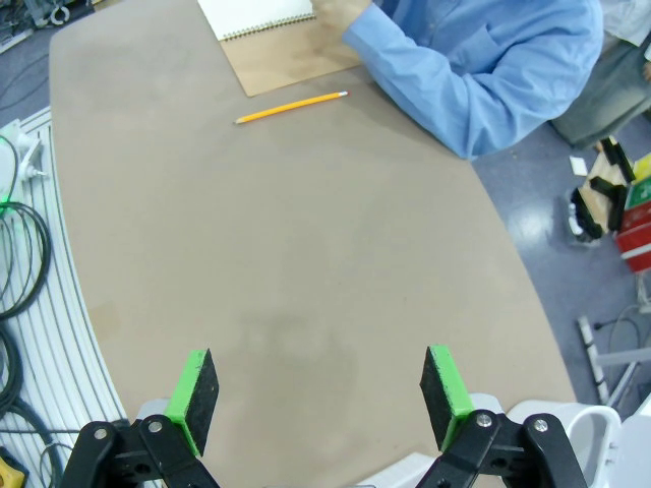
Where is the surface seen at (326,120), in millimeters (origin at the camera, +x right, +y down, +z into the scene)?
(1, -197, 522)

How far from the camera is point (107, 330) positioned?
0.41 meters

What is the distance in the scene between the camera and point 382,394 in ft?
1.44

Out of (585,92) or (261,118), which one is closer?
(261,118)

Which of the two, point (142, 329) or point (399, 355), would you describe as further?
point (399, 355)

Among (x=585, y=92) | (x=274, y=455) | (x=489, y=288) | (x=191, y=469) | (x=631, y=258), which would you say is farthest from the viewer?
(x=631, y=258)

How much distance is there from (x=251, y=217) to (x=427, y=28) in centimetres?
46.9

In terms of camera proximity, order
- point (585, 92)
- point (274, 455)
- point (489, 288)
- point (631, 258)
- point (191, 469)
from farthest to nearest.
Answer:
point (631, 258), point (585, 92), point (489, 288), point (274, 455), point (191, 469)

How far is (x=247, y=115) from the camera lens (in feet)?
1.65

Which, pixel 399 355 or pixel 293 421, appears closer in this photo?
pixel 293 421

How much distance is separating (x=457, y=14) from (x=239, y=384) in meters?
0.65

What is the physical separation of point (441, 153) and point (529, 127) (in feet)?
0.48

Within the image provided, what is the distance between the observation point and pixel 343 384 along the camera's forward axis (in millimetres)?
435

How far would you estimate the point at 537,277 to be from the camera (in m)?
1.52

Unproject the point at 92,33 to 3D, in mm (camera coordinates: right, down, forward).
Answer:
(-442, -420, 509)

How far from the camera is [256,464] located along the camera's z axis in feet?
1.30

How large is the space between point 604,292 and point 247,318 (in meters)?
1.98

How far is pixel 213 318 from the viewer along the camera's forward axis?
0.43 m

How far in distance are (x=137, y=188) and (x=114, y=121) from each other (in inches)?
5.13

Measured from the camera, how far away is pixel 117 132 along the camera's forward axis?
47.0 centimetres

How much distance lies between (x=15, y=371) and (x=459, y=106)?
84.8 centimetres

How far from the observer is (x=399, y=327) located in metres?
0.46

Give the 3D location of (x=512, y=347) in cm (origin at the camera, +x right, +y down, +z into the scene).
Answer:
(27.2, 13.6, 48.1)
